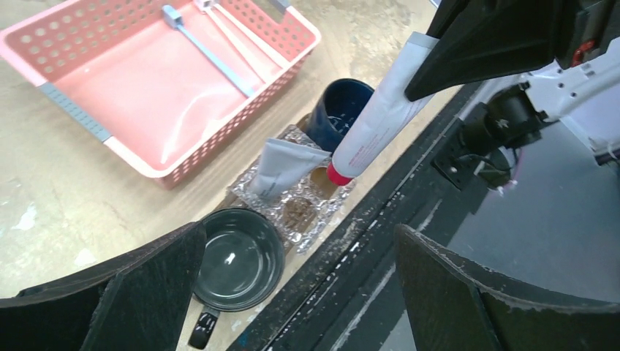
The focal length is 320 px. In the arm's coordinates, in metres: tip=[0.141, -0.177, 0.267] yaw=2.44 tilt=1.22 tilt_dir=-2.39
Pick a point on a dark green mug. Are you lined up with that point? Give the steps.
Dark green mug: pixel (234, 259)
Going straight down, the gripper lands at: (243, 267)
Gap right in the image ≈ -0.011 m
Gap up in the image ≈ 0.008 m
Image right, in the arm's axes = (cos(yaw), sin(yaw)) = (cos(2.44), sin(2.44)) = (-0.764, 0.645)
Image up, in the arm's axes = (-sin(yaw), cos(yaw)) = (-0.645, -0.764)
Move = gap right * image right + gap up * image up = -0.011 * (-0.764, 0.645) + 0.008 * (-0.645, -0.764) = (0.003, -0.013) m
Target = tip + move = (0.141, -0.177) + (0.003, -0.013) = (0.144, -0.190) m
Length of the move = sqrt(0.003^2 + (-0.013)^2) = 0.013 m
Lined up (within 0.02 m)? 0.013 < 0.02, so yes
